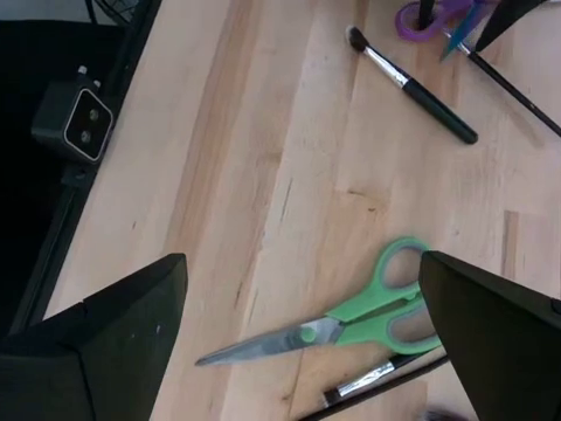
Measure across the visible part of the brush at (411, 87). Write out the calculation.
True size ≈ 14.0 cm
Endpoints: (347, 31), (475, 142)
Size in the image = √((475 - 347)² + (142 - 31)²) = 169 px
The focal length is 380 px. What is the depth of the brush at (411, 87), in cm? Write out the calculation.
Depth = focal length · true size / size in the image = 380 · 14.0 / 169 = 31.5 cm
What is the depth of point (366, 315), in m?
0.260
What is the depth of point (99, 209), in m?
0.291
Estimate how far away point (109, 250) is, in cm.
28.2
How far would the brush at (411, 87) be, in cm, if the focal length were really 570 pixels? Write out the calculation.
Depth = focal length · true size / size in the image = 570 · 14.0 / 169 = 47.2 cm
